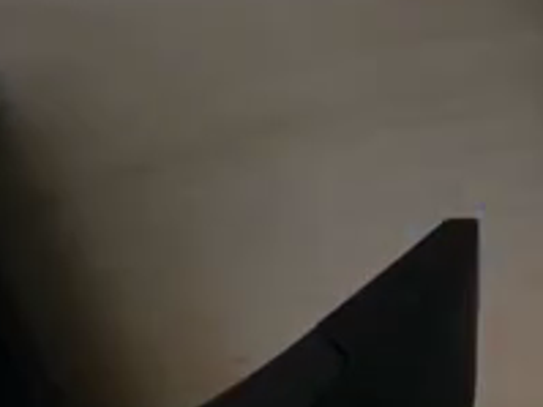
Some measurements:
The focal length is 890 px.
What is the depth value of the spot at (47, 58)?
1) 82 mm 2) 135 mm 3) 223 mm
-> 2
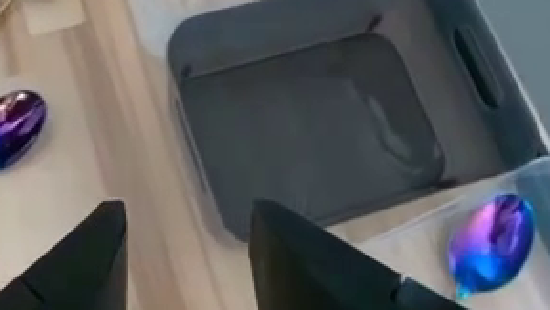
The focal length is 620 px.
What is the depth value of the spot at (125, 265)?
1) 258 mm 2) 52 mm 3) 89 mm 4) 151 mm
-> 3
